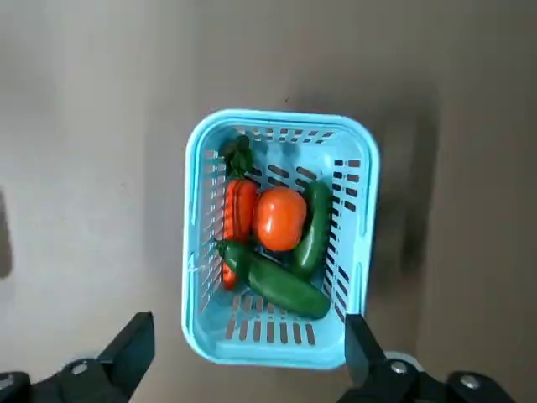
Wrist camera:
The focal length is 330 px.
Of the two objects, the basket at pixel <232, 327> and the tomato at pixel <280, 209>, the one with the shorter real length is the tomato.
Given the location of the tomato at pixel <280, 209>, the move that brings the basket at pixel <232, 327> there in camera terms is 6.2 cm right, 14.9 cm up and 1.4 cm forward.
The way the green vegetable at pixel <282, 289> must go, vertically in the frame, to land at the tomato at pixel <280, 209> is up.
